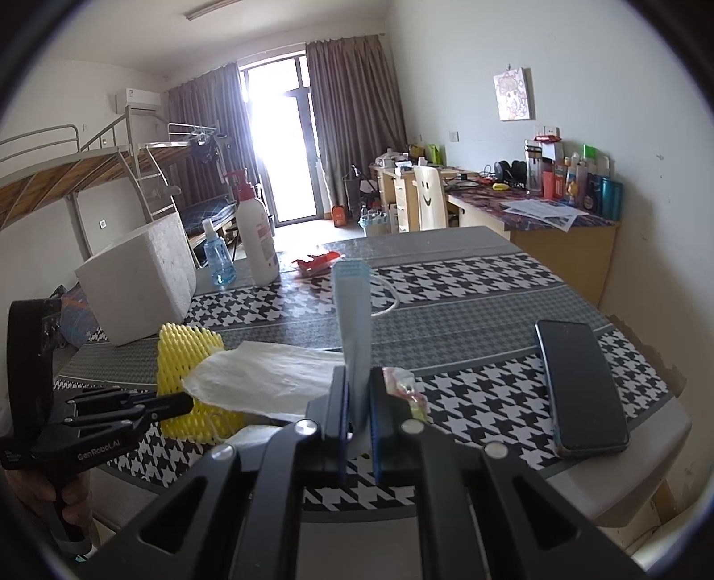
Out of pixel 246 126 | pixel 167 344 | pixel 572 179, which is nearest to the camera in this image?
pixel 167 344

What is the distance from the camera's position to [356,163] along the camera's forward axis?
3.401 meters

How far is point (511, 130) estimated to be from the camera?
1.117m

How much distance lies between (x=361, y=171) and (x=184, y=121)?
2831 mm

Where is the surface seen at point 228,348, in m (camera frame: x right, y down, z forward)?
(-0.159, 0.055, 0.310)

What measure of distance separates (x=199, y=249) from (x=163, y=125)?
2350 mm

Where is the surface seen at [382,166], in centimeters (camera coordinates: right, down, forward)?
(26.5, -144.5, 260.9)

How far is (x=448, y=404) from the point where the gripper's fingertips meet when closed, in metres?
0.116

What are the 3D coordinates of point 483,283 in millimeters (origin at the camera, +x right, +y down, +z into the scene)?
(180, -29, 363)

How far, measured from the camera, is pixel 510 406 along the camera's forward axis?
19.0cm

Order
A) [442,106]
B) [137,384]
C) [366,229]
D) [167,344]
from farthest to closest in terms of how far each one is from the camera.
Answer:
[366,229]
[442,106]
[137,384]
[167,344]

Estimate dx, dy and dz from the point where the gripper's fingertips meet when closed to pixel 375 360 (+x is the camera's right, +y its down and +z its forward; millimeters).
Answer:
(17, 19, 135)

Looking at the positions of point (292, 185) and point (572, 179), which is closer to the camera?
point (572, 179)

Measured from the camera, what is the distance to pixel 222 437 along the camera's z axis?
171 millimetres

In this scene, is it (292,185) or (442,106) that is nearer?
(442,106)

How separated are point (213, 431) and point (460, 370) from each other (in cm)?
21.7

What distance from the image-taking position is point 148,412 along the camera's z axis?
14.0 centimetres

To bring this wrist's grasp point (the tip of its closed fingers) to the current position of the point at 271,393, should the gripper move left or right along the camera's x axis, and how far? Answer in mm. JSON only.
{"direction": "left", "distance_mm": 58}

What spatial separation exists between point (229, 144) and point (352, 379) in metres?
4.077

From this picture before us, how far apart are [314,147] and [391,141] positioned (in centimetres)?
107.5

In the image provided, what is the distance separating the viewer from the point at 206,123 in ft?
9.308

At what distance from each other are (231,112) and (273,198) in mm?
1512

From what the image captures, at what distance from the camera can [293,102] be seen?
302.7 centimetres

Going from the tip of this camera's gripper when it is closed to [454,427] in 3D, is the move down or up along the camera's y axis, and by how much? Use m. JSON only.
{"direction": "down", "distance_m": 0.058}

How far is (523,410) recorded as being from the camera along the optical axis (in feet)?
0.601

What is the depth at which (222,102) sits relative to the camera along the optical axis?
2724mm

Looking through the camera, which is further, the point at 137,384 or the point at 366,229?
the point at 366,229
